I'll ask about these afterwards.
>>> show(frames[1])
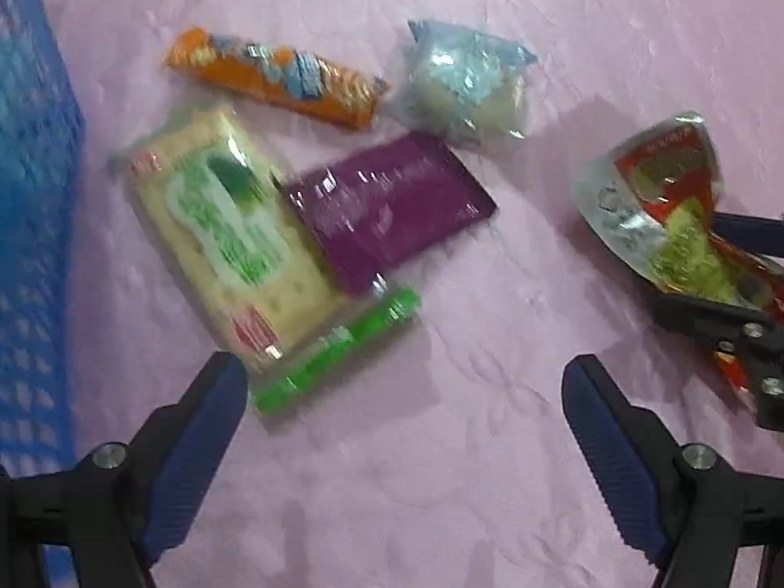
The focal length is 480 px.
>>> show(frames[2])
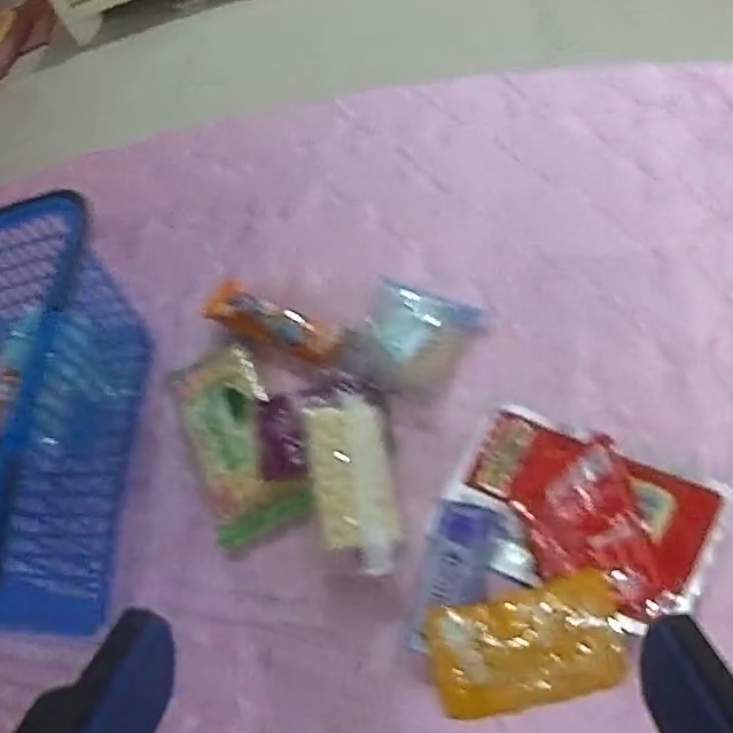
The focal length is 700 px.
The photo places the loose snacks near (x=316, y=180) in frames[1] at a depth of 0.187 m.
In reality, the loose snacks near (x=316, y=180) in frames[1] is 0.050 m wide.
